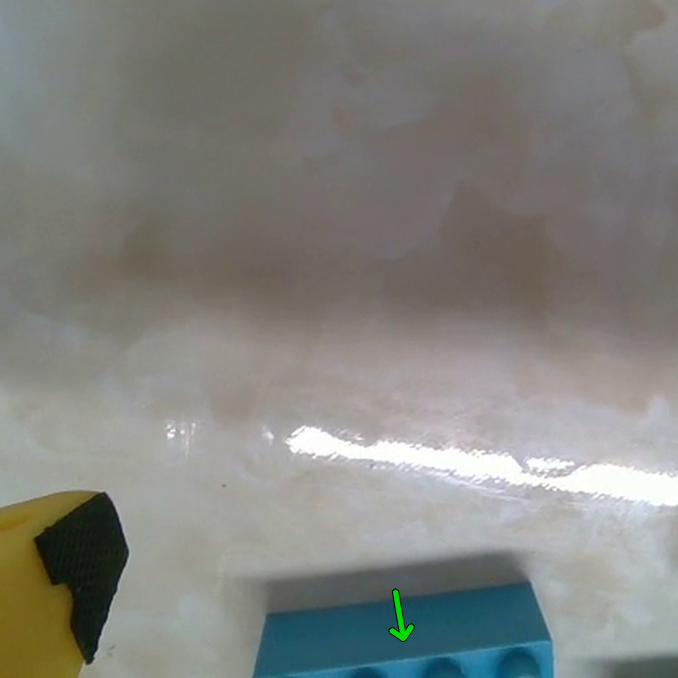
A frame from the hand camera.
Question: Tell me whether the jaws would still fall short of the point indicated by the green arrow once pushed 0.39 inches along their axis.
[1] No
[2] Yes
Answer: [2] Yes

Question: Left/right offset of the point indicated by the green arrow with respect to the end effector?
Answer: 0.2 inches left

